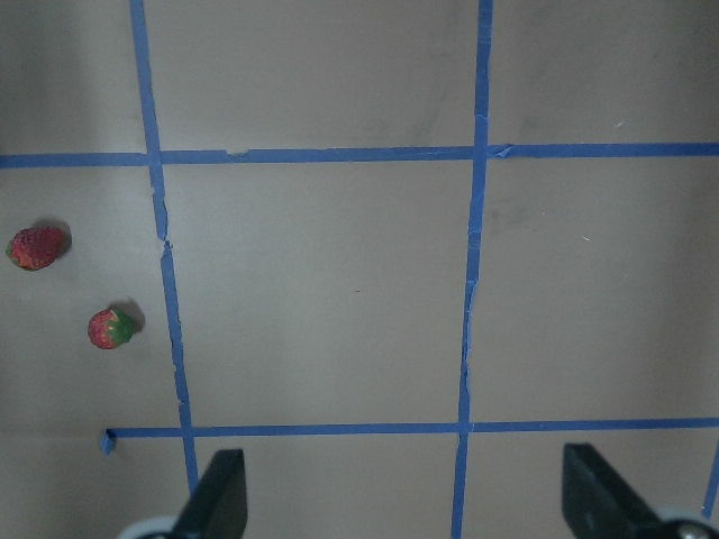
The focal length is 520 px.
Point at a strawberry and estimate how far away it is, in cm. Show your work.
Location: (34, 249)
Endpoints: (35, 228), (35, 270)
Size in the image = 270 − 228 = 42 px
Physical size ≈ 3.1 cm
Depth = focal length × physical size ÷ size in the image = 520 × 3.1 ÷ 42 = 38.4 cm
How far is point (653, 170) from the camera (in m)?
0.392
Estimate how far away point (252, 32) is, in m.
0.362
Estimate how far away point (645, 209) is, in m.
0.401
